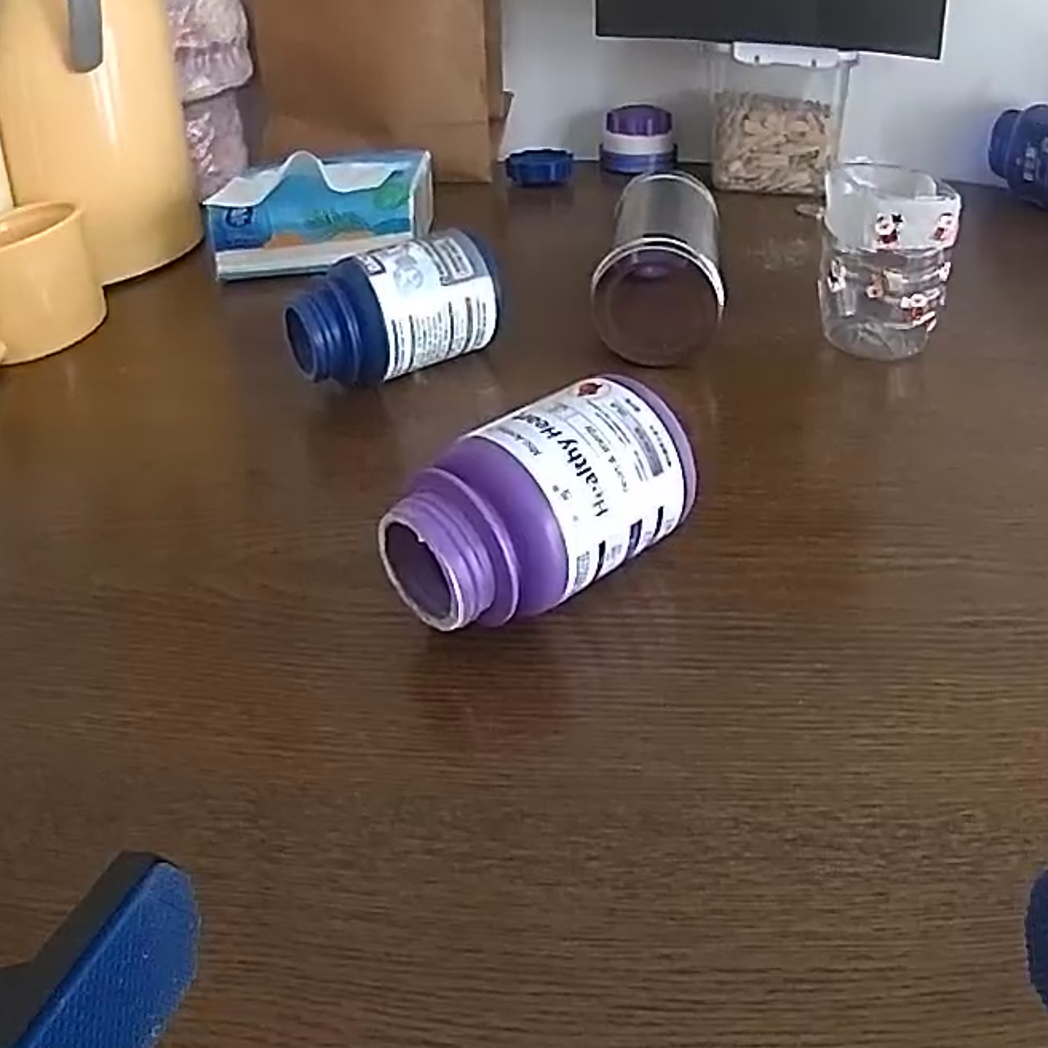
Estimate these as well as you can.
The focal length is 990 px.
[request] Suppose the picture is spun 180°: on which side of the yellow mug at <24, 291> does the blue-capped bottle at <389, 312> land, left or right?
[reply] Left
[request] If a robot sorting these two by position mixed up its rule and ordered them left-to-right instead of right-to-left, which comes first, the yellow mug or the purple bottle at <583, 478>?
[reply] The yellow mug
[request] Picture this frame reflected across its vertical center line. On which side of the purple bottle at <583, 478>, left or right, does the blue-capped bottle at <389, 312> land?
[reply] Right
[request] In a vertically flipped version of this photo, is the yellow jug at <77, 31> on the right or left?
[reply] Left
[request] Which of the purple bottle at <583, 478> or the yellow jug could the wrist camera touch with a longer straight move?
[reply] The yellow jug
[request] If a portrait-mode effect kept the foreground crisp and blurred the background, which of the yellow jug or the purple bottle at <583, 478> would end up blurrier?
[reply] The yellow jug
